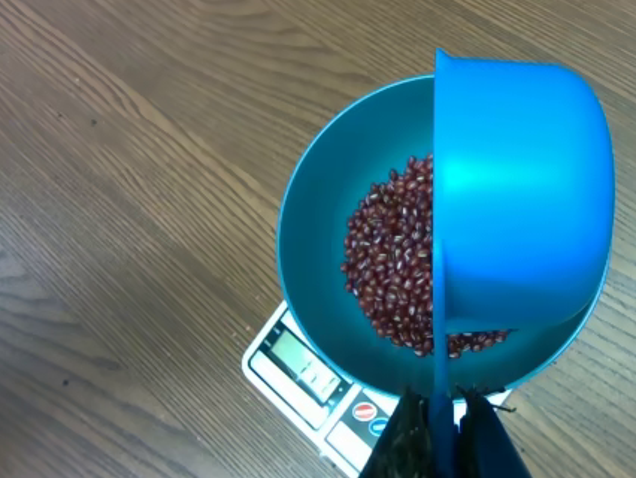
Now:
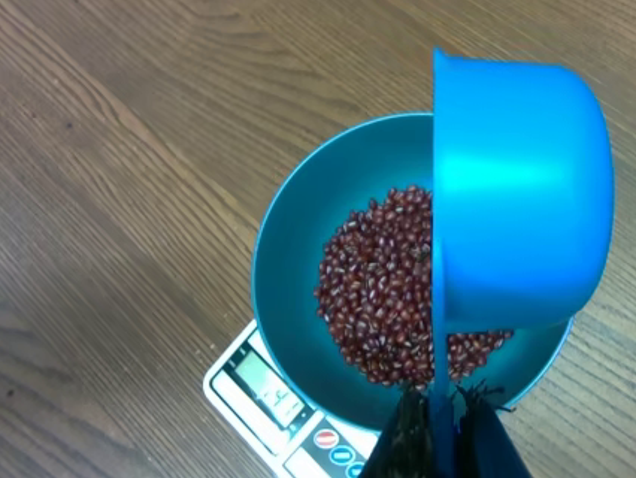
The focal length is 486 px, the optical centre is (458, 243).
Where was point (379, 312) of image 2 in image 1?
[407, 283]
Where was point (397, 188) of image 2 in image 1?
[417, 157]
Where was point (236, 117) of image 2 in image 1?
[252, 100]
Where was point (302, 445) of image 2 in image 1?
[341, 419]
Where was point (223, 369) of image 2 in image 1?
[259, 349]
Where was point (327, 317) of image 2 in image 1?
[356, 291]
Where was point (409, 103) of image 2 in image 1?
[423, 70]
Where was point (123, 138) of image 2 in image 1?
[145, 130]
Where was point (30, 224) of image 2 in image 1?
[67, 221]
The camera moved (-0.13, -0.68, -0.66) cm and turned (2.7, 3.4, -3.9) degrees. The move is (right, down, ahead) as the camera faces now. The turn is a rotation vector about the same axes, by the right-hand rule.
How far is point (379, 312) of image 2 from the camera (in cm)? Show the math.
Same point in image 1: (407, 283)
Lens distortion: small
Corrected for the turn = (407, 283) rotated by (-2.7, -3.4, 3.9) degrees = (374, 302)
Shift in y = 302 - 312 = -10 px
Pixels from centre = 302 - 243 = 59 px
Depth = (focal length * move down - pixels from centre * move ahead) / shift = (486 * (-0.68) - 59 * (-0.66)) / (-10) = (-330.48 - (-38.94)) / (-10) = -291.54 / (-10) = 29.2 cm
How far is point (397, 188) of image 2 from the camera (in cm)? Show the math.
Same point in image 1: (417, 157)
Lens distortion: small
Corrected for the turn = (417, 157) rotated by (-2.7, -3.4, 3.9) degrees = (393, 176)
Shift in y = 176 - 188 = -12 px
Pixels from centre = 176 - 243 = -67 px
Depth = (focal length * move down - pixels from centre * move ahead) / shift = (486 * (-0.68) - (-67) * (-0.66)) / (-12) = (-330.48 - 44.22) / (-12) = -374.7 / (-12) = 31.2 cm
